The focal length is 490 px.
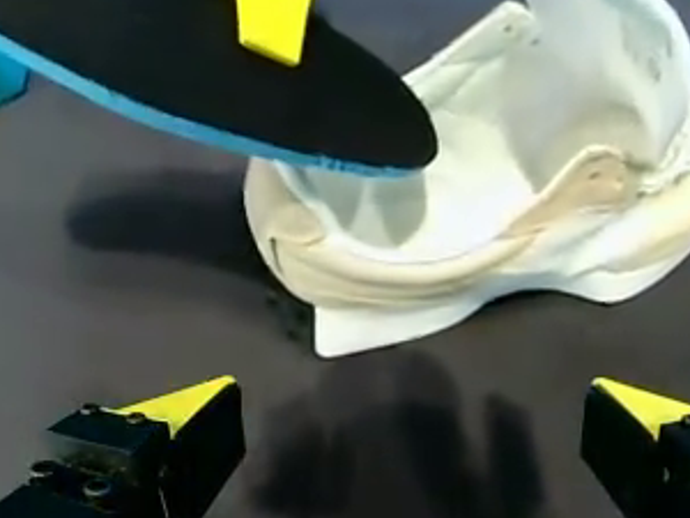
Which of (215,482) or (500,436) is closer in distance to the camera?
(215,482)

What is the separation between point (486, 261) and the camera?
0.540ft

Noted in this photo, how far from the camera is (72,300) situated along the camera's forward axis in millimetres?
266

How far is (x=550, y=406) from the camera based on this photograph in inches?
8.61

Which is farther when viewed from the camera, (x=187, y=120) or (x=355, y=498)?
(x=355, y=498)

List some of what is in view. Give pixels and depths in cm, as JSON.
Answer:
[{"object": "insole", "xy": [120, 42], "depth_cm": 10.7}, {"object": "sneaker", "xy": [537, 155], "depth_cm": 22.8}]

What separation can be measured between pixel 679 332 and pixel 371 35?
0.28 metres

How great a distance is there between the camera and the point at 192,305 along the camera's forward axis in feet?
0.85

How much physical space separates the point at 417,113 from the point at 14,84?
36.9 cm

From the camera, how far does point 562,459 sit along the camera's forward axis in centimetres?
20.8

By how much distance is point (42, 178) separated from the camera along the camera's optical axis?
30.4 centimetres

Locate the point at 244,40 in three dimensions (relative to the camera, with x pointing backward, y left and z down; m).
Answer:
(-0.136, 0.032, -0.065)

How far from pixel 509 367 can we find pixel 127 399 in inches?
7.92

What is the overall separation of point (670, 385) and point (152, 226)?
0.31 m

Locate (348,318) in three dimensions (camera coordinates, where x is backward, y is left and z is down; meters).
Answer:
(-0.226, -0.001, 0.028)

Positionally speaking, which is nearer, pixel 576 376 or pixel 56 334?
pixel 576 376

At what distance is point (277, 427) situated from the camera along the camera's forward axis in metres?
0.23

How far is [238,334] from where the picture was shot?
0.25 m
